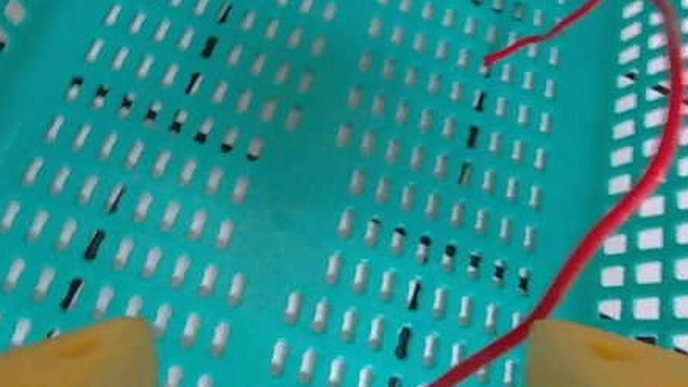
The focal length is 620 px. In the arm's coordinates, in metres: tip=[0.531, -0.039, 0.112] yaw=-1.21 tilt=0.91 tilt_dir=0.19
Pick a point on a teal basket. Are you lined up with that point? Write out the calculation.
Teal basket: at (175, 3)
Going straight down, the gripper lands at: (265, 376)
Gap right in the picture ~ -0.038 m
Gap up in the picture ~ 0.125 m
Picture right, in the arm's axes = (cos(yaw), sin(yaw)) = (cos(-1.21), sin(-1.21)) = (0.353, -0.936)
Picture up, in the arm's axes = (-sin(yaw), cos(yaw)) = (0.936, 0.353)
Move = gap right * picture right + gap up * picture up = -0.038 * (0.353, -0.936) + 0.125 * (0.936, 0.353) = (0.104, 0.080) m
Goal = tip + move = (0.531, -0.039) + (0.104, 0.080) = (0.635, 0.041) m
Distance to move = sqrt(0.104**2 + 0.080**2) = 0.131 m
Lined up (within 0.02 m)? 0.131 >= 0.02, so no
